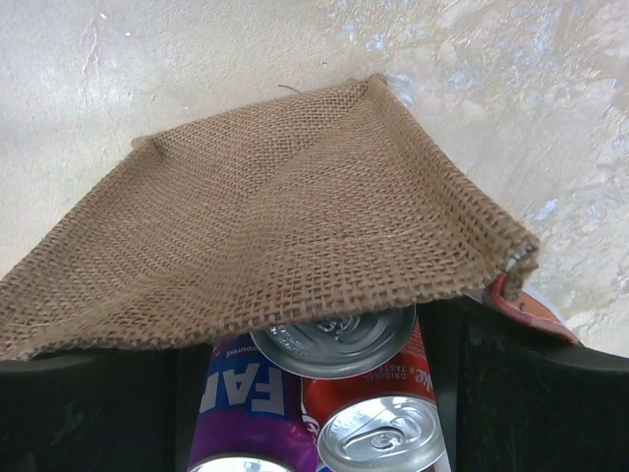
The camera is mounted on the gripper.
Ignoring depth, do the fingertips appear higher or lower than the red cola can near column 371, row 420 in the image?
higher
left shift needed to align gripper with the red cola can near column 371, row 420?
no
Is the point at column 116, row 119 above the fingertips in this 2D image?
yes
